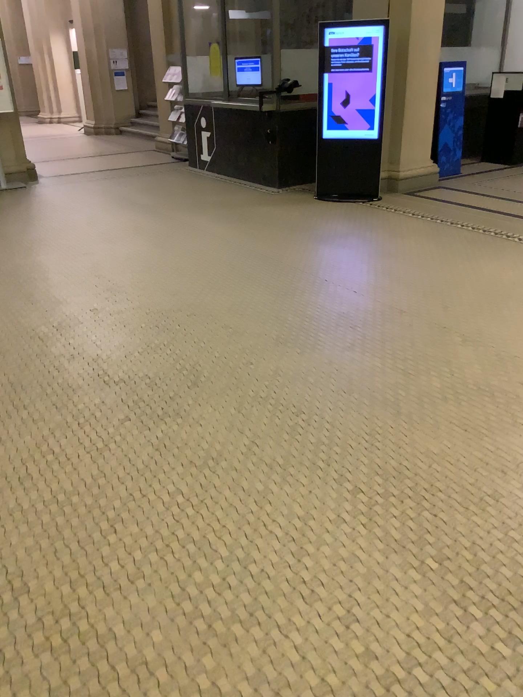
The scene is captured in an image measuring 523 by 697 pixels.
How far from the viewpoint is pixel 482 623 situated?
5.37 feet

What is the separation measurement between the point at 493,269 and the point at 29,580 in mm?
3850

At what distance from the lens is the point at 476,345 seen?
3254mm

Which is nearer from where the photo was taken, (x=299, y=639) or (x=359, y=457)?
(x=299, y=639)

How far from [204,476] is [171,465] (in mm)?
156

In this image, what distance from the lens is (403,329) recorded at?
348 cm

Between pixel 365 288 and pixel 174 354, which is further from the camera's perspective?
pixel 365 288

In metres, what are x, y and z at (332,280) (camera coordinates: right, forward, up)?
(0.53, 4.26, 0.45)

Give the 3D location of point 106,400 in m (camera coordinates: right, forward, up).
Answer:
(-0.75, 2.81, -0.29)

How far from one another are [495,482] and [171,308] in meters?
2.36

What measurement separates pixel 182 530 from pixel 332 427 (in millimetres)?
859

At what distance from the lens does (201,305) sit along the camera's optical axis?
12.7 ft

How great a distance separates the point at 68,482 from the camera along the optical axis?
2.25 meters

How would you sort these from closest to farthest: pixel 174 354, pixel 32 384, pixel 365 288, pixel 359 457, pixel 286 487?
pixel 286 487
pixel 359 457
pixel 32 384
pixel 174 354
pixel 365 288

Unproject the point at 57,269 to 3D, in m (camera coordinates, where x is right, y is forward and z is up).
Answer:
(-1.63, 4.62, 0.57)

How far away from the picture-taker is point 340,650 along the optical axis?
1.57 m

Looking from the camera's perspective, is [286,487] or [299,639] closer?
[299,639]

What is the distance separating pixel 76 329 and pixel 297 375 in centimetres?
148

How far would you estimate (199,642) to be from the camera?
1.60 m

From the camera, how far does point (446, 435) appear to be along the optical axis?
2.47 meters

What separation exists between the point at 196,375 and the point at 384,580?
1527 millimetres

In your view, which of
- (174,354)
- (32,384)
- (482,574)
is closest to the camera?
(482,574)

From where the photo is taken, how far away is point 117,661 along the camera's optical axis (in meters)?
1.56
